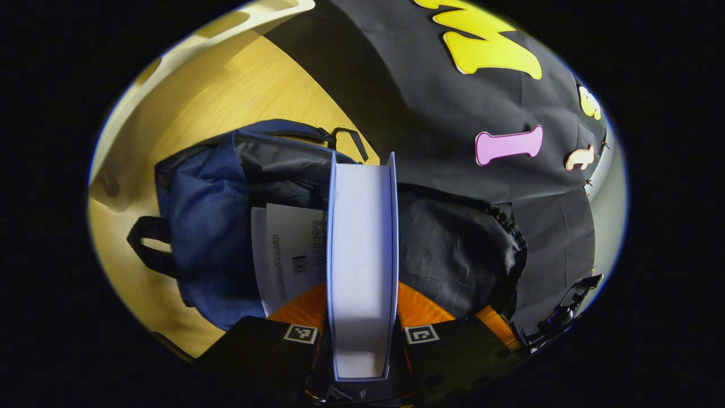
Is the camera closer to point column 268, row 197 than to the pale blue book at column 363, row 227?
No
